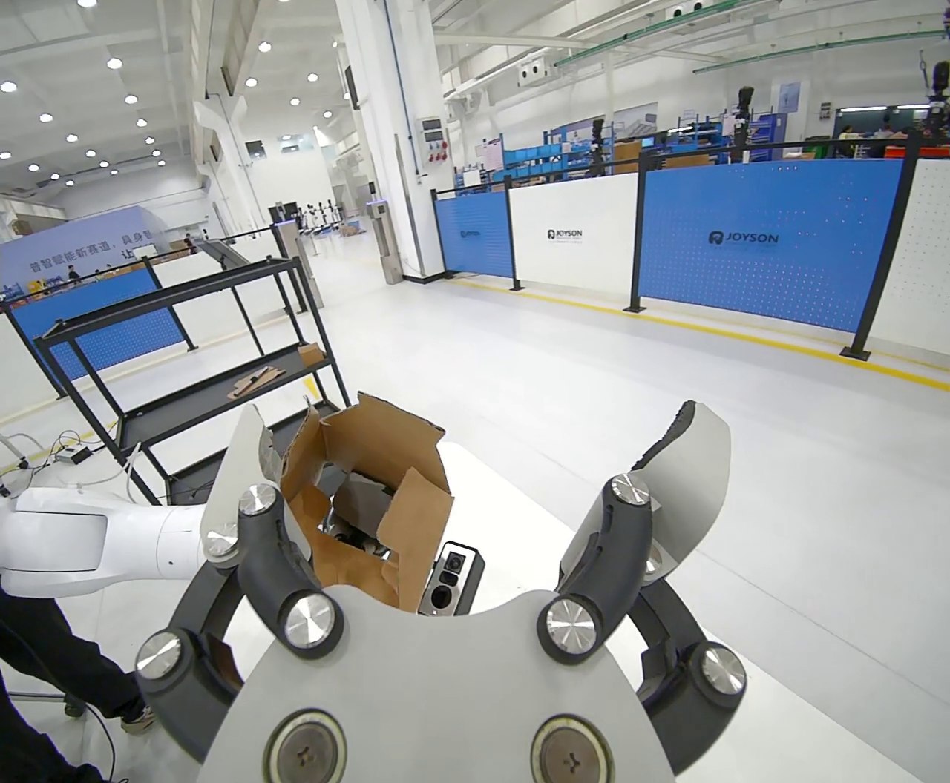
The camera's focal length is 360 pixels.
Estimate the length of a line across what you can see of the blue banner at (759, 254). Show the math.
Real size ~ 87.3 cm
Opposite edges: (749, 312), (775, 162)
Size in pixels = sqrt((775 - 749)**2 + (312 - 162)**2) = 152 px
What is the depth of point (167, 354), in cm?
351.7
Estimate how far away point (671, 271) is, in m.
2.491
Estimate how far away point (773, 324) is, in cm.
219.0
